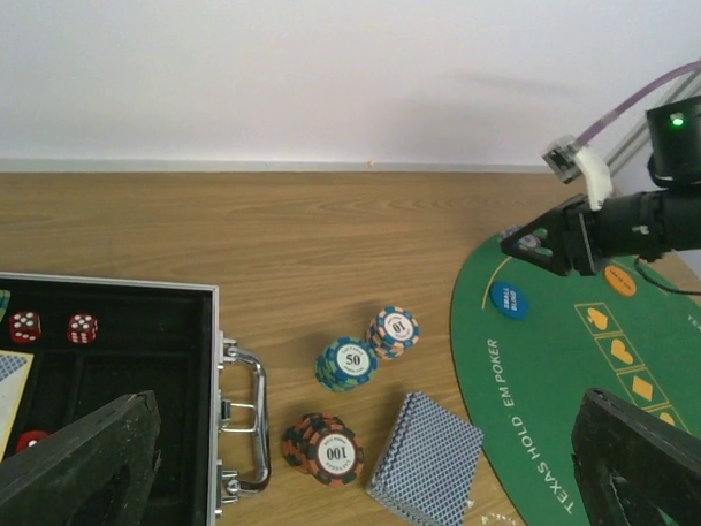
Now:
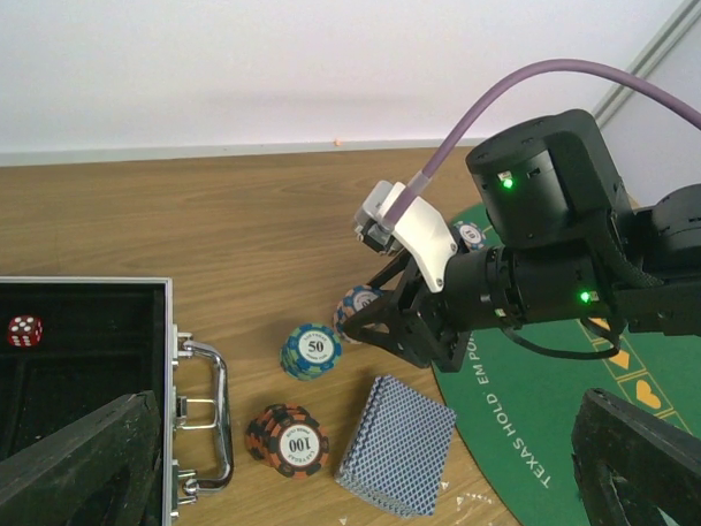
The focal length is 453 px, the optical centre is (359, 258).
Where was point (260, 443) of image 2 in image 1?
[298, 450]
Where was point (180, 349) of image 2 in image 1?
[225, 354]
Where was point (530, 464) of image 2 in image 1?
[553, 488]
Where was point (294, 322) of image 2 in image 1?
[329, 336]
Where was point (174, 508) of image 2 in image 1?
[218, 506]
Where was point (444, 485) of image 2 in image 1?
[470, 503]
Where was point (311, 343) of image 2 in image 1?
[348, 356]
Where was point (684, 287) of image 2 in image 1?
moved
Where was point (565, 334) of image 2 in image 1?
[589, 362]
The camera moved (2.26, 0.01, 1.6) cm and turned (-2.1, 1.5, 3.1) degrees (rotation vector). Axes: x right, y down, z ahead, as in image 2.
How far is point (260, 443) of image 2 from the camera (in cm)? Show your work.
Match in image 1: (298, 450)
Lens distortion: small
Corrected for the turn = (298, 450) rotated by (2.1, -1.5, -3.1) degrees = (297, 435)
Disparity in x = 297 - 260 = 37 px
Pixels from centre = 297 - 359 = -62 px
Depth = (focal length × move right - pixels from centre × move ahead) / disparity = (453 × 2.26 - (-62) × 1.6) / 37 = (1023.78 - (-99.2)) / 37 = 1122.98 / 37 = 30.4 cm
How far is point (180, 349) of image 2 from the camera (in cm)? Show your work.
Match in image 1: (225, 354)
Lens distortion: small
Corrected for the turn = (225, 354) rotated by (2.1, -1.5, -3.1) degrees = (218, 345)
Disparity in x = 218 - 180 = 38 px
Pixels from centre = 218 - 359 = -141 px
Depth = (focal length × move right - pixels from centre × move ahead) / disparity = (453 × 2.26 - (-141) × 1.6) / 38 = (1023.78 - (-225.6)) / 38 = 1249.38 / 38 = 32.9 cm
